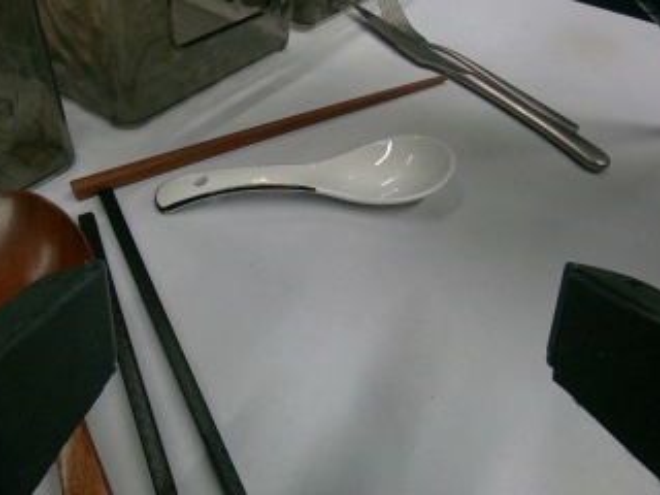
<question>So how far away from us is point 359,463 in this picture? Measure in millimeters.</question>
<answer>Roughly 135 millimeters.</answer>
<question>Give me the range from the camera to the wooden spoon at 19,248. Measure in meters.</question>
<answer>Roughly 0.144 meters.</answer>
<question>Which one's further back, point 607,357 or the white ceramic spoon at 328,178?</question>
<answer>The white ceramic spoon at 328,178.</answer>
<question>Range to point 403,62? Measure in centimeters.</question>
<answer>Roughly 32.6 centimeters.</answer>
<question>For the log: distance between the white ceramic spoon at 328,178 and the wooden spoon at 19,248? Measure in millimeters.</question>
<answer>Roughly 126 millimeters.</answer>
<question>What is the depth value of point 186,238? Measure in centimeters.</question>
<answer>Roughly 17.9 centimeters.</answer>
